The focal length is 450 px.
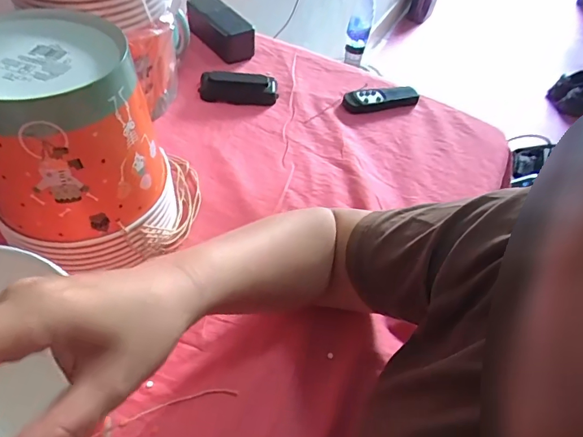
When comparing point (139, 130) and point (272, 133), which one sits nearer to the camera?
point (139, 130)

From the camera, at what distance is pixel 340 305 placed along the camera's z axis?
414mm

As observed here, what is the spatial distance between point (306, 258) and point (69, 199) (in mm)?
191

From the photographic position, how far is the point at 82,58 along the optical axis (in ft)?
1.137

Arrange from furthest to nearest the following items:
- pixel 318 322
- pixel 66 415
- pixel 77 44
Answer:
pixel 318 322 → pixel 77 44 → pixel 66 415

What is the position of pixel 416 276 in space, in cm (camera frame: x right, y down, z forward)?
(8.8, 4.1, 32.0)

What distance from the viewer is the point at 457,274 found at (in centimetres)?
28.4

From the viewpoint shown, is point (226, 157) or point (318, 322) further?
point (226, 157)

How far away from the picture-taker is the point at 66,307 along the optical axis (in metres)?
0.184

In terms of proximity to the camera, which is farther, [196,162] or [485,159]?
[485,159]

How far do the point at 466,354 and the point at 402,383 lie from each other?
0.183 feet

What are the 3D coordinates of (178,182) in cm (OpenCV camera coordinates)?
(-12.8, -4.1, 51.5)

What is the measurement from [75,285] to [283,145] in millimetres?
412

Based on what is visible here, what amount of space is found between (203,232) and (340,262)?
0.158 meters

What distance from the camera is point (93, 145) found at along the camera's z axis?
1.102ft

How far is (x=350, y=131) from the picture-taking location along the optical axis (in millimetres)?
620

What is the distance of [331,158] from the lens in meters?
0.570

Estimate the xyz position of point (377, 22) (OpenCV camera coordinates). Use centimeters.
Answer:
(47.2, -107.3, 248.2)

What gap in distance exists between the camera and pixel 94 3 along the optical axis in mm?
445

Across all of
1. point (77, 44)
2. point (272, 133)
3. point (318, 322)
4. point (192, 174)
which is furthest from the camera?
point (272, 133)

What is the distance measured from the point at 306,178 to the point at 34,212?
288 mm

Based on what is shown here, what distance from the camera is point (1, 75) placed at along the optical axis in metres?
0.326

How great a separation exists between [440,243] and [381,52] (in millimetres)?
2519
